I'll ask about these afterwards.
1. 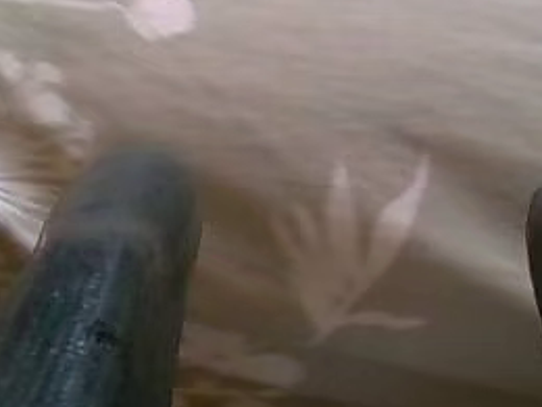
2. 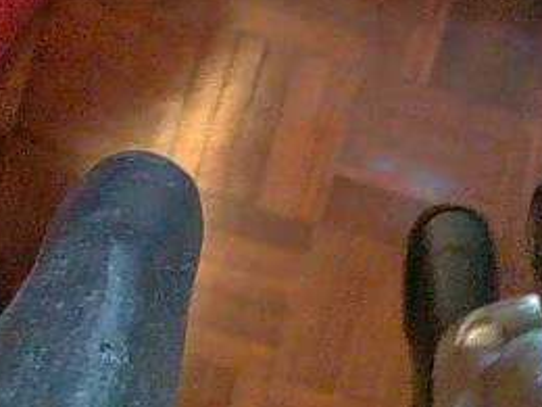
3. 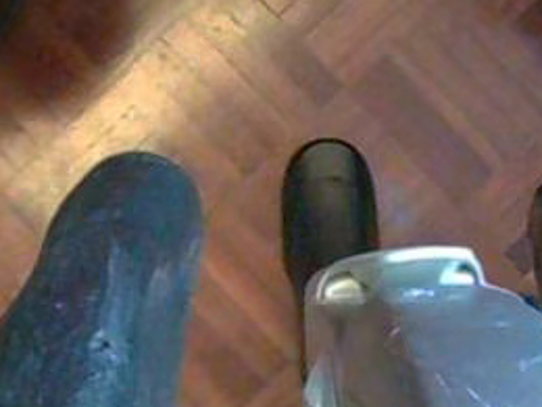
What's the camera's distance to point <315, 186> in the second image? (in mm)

655

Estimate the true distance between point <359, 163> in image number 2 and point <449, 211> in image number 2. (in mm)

78

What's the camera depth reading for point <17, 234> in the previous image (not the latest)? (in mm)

664

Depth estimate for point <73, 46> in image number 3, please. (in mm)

639

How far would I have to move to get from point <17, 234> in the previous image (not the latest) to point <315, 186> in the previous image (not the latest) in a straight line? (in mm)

235

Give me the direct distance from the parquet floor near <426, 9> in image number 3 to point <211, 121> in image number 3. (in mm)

188

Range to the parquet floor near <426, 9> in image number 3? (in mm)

639

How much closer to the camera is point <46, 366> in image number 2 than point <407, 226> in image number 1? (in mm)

158

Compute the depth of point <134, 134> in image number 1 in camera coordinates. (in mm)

220

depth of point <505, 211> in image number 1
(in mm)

219

